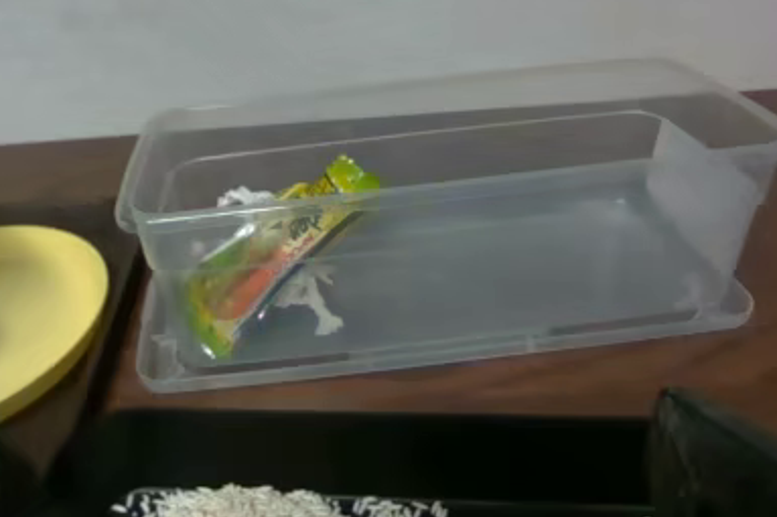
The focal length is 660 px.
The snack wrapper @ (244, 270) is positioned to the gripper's left.
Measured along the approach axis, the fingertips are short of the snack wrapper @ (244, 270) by 21.9 cm.
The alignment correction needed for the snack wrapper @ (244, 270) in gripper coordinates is 3.4 cm to the left and 9.5 cm down.
